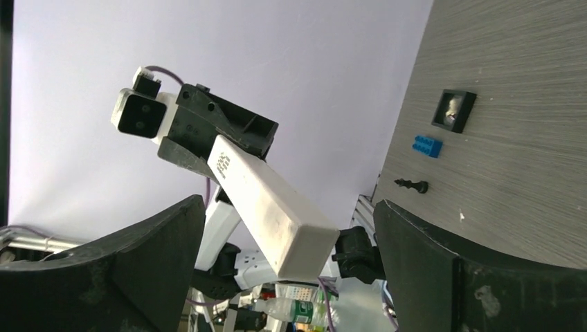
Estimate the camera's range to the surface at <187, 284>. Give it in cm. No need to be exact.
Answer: ~12 cm.
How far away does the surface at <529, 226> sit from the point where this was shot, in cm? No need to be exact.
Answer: ~36 cm.
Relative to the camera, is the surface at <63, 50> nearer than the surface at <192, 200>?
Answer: No.
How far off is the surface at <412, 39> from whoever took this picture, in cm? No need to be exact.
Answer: ~78 cm.
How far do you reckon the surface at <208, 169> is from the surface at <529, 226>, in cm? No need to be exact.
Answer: ~38 cm.
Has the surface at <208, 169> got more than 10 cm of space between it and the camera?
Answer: Yes.
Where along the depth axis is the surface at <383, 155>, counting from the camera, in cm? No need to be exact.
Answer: ~87 cm.
